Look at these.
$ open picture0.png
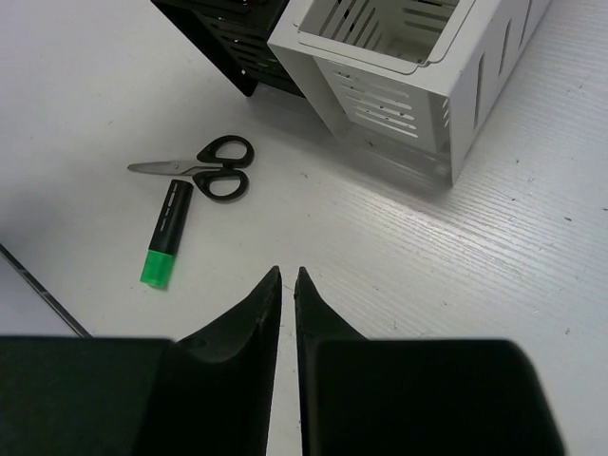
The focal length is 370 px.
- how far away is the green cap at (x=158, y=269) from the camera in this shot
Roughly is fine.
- 351 mm.
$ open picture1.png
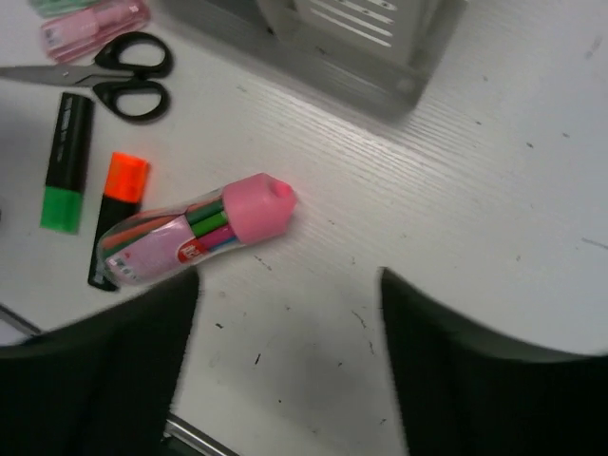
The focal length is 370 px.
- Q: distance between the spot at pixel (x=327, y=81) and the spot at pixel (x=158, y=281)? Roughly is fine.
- 182 mm.
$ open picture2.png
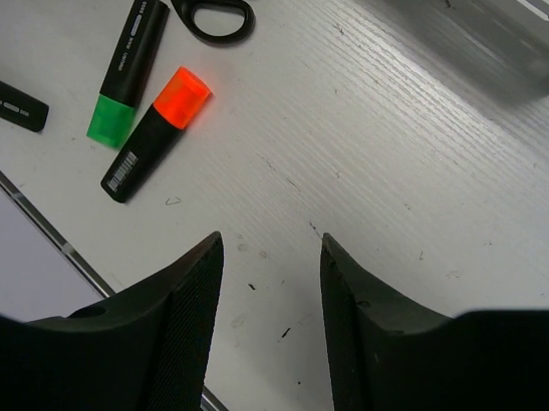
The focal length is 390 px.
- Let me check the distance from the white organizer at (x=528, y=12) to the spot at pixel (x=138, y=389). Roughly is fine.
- 213 mm.
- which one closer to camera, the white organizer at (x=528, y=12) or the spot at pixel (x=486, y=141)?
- The white organizer at (x=528, y=12).
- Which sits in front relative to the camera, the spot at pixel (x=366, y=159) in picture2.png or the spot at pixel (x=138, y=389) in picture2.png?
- The spot at pixel (x=138, y=389) in picture2.png.
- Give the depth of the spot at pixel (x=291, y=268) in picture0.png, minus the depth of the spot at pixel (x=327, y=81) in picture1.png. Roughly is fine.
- 58 mm.
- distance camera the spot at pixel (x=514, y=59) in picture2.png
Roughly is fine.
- 210 mm.
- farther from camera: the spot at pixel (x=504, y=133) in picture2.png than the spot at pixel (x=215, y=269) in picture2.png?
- Yes.
